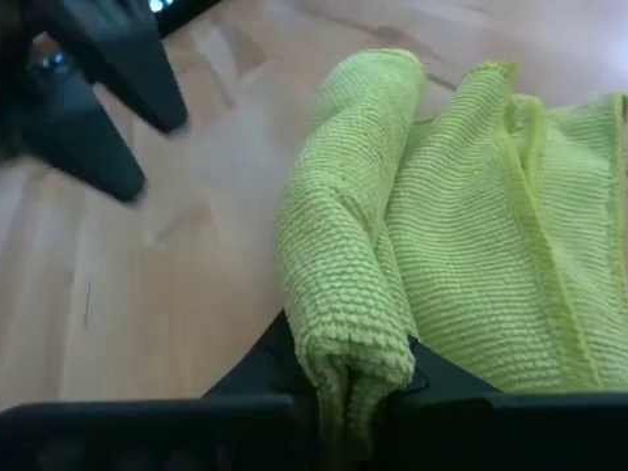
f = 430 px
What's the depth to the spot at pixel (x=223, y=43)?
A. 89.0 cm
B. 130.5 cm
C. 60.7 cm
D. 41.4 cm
D.
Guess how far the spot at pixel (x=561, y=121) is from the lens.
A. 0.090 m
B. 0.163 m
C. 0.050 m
B.
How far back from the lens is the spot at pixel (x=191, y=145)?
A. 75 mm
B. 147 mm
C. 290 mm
C.
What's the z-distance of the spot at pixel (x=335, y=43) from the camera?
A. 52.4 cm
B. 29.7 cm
B.
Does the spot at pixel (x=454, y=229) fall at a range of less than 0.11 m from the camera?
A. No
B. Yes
A.
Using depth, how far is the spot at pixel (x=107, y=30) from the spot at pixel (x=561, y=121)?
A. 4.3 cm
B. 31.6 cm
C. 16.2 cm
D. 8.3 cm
C.
